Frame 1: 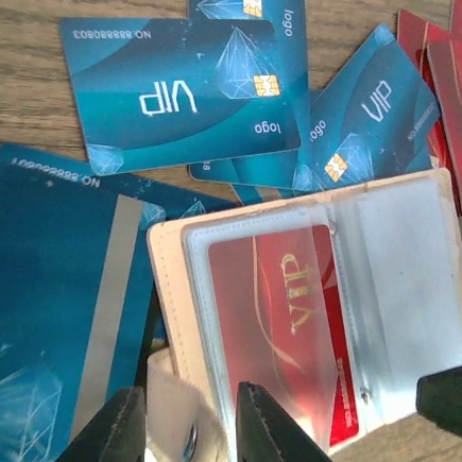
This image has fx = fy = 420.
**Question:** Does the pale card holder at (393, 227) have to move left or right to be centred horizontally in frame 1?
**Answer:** left

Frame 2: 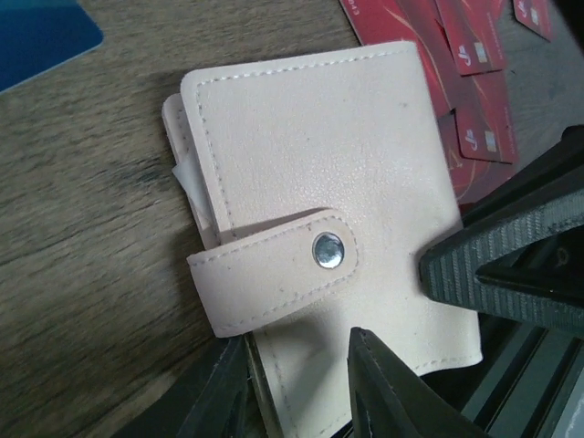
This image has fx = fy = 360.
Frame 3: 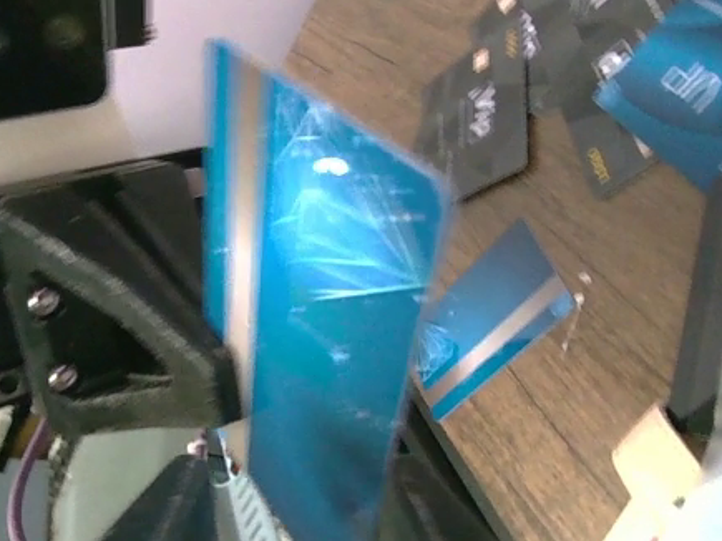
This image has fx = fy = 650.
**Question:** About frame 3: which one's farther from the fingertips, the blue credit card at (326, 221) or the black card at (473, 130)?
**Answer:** the black card

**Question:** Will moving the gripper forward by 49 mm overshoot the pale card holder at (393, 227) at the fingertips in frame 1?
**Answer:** no

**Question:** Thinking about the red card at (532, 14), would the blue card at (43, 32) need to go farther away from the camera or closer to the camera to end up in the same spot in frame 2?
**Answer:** farther

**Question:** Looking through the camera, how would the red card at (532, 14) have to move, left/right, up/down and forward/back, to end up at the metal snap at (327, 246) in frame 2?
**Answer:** 152 mm left / 147 mm down / 146 mm back

